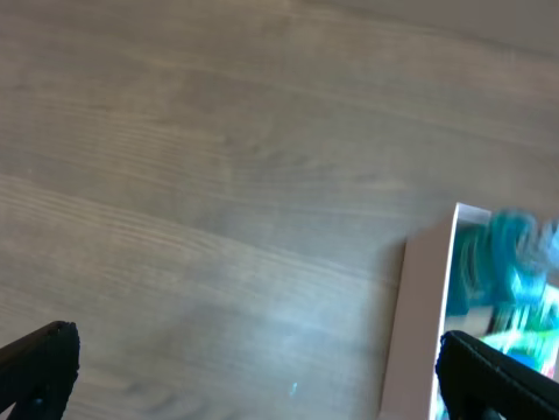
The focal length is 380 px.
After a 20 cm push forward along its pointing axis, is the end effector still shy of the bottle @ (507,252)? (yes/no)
no
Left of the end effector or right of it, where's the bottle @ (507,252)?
right
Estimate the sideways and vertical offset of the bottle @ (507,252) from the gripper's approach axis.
right by 18.7 cm / down by 7.8 cm
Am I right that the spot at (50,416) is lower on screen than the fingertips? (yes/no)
yes
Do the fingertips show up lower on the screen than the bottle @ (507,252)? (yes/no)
yes
